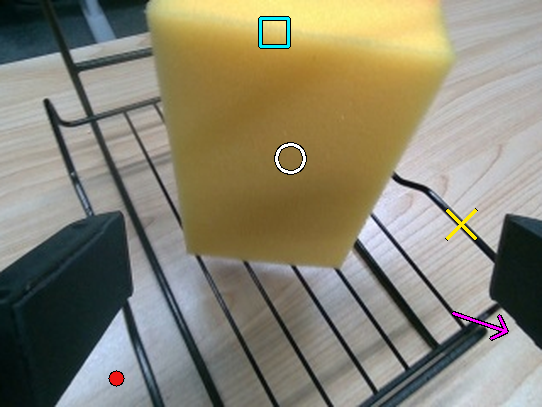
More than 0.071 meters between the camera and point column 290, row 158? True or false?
true
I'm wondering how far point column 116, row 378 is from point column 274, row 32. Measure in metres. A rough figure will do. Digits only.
0.16
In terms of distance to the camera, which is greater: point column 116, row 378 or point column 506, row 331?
point column 506, row 331
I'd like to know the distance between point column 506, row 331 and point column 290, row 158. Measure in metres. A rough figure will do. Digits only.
0.17
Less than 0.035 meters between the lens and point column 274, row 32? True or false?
false
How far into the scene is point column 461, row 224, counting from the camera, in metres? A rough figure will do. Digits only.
0.16
